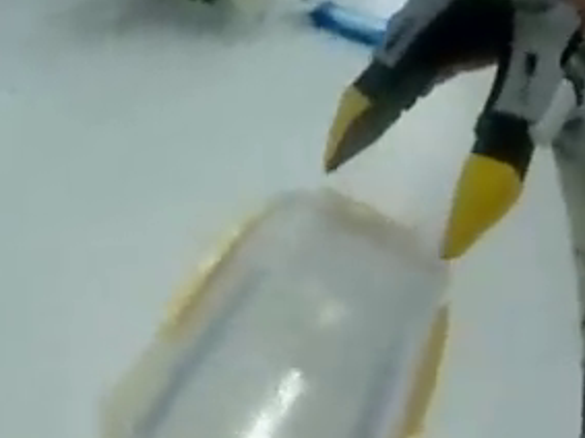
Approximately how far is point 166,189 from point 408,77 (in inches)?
7.82

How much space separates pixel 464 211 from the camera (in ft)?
0.61

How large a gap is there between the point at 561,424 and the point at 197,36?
0.62 metres

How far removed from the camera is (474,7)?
0.20 m

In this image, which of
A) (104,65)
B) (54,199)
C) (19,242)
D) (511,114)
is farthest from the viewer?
(104,65)

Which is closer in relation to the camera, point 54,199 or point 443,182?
point 54,199

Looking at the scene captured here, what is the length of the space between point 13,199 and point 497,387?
1.246ft

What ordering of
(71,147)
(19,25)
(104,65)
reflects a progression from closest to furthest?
(71,147), (104,65), (19,25)

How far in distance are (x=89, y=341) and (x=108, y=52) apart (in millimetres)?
419

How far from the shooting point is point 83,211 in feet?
0.97

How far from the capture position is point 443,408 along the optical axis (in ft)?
0.80

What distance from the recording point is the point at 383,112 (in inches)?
9.39

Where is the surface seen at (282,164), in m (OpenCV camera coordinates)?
(-0.008, -0.048, 0.386)

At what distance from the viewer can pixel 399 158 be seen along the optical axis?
1.450 ft

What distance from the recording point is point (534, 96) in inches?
6.55

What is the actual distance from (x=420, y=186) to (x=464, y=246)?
0.758 ft

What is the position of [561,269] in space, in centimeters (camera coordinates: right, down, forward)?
(27.2, 4.1, 37.9)

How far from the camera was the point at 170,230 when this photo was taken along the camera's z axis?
0.30 meters

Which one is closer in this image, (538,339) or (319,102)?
(538,339)

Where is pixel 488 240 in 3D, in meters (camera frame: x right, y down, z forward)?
(0.183, 0.015, 0.379)

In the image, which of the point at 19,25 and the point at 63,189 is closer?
the point at 63,189

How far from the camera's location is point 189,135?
39.0 centimetres

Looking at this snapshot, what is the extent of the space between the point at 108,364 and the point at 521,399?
0.27m
